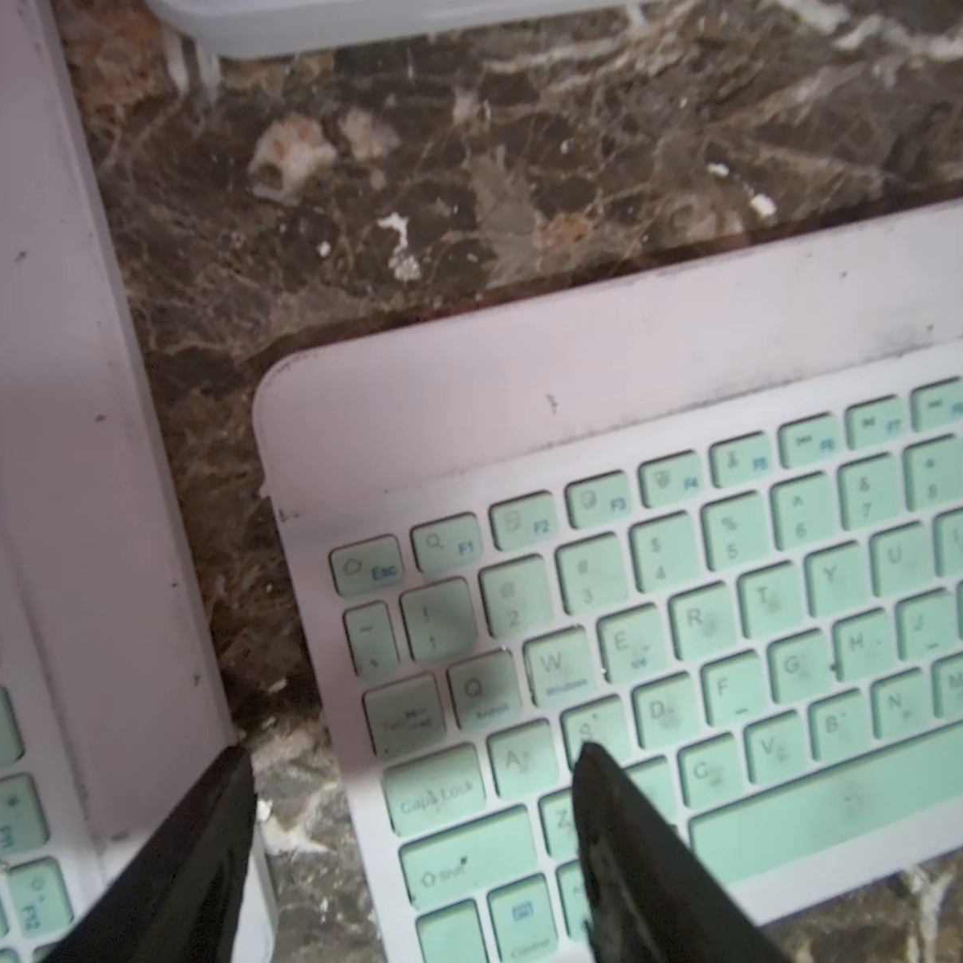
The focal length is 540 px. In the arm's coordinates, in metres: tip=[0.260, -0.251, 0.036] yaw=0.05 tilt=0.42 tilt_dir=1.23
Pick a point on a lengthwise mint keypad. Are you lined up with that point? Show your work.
Lengthwise mint keypad: at (841, 596)
Where the gripper would land: (392, 707)
Offset right in the image ≈ 0.106 m
Offset up in the image ≈ 0.019 m
Image right, in the arm's axes = (cos(yaw), sin(yaw)) = (cos(0.05), sin(0.05)) = (0.999, 0.050)
Image up, in the arm's axes = (-sin(yaw), cos(yaw)) = (-0.050, 0.999)
Move = offset right · image right + offset up · image up = 0.106 · (0.999, 0.050) + 0.019 · (-0.050, 0.999) = (0.105, 0.024) m
Target = tip + move = (0.260, -0.251) + (0.105, 0.024) = (0.365, -0.227) m
Distance to move = √(0.105² + 0.024²) = 0.108 m
Lined up (within 0.02 m)? 0.108 ≥ 0.02, so no
